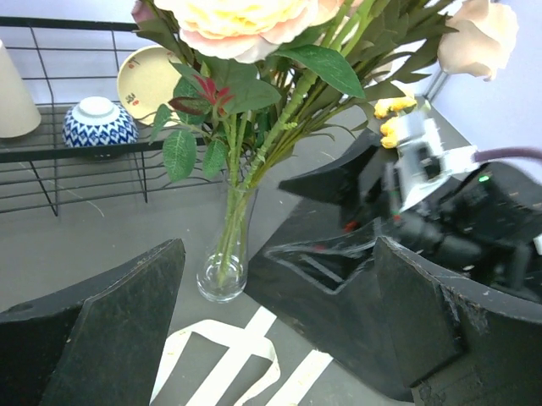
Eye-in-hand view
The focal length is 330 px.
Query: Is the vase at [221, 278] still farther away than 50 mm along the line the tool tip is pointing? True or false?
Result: True
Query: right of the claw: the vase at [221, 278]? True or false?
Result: False
